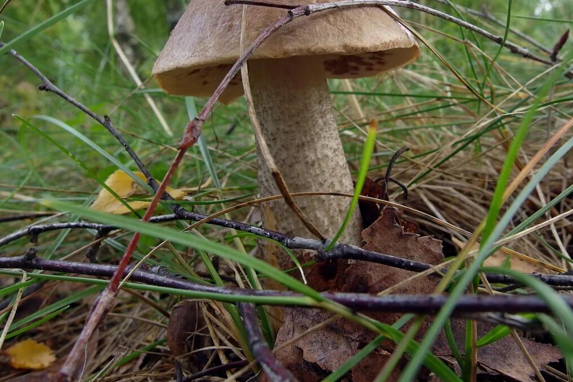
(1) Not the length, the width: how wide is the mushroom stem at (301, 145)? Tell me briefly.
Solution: Something like 0.030 m.
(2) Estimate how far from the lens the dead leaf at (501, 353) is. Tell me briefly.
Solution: About 0.134 m from the camera.
